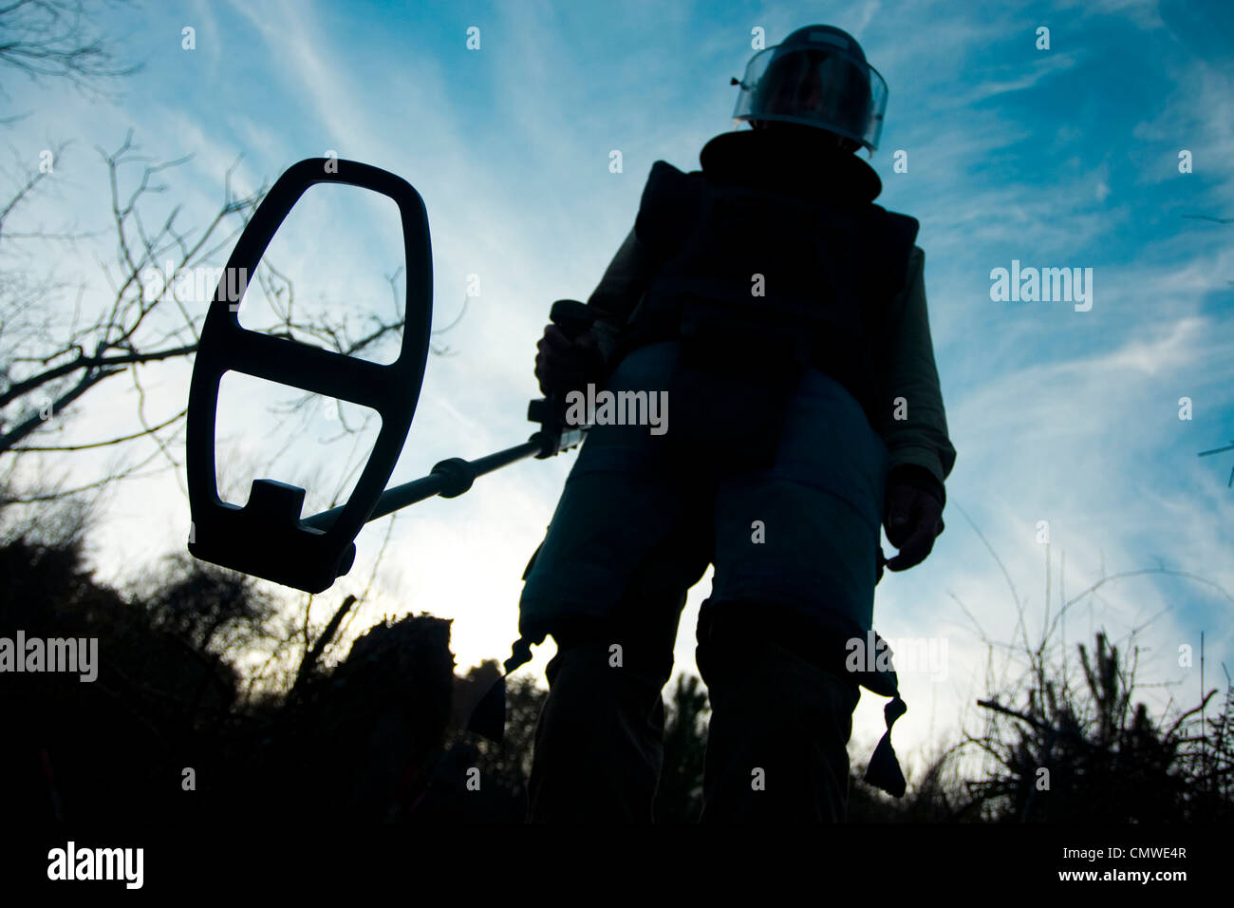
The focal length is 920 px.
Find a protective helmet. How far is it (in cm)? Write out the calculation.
Position in the image: (815, 85)
Edge pixels: (745, 70), (887, 99)
Size in pixels = √((887 − 745)² + (99 − 70)²) = 145 px
True size ≈ 28.0 cm
Distance = focal length × true size ÷ size in pixels = 920 × 28.0 ÷ 145 = 177.7 cm
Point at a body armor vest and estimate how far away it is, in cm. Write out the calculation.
Position in the image: (766, 282)
Edge pixels: (636, 233), (883, 321)
Size in pixels = √((883 − 636)² + (321 − 233)²) = 262 px
True size ≈ 41.7 cm
Distance = focal length × true size ÷ size in pixels = 920 × 41.7 ÷ 262 = 146.4 cm
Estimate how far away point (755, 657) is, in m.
1.18
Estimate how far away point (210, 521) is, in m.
1.00
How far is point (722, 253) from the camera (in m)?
1.47
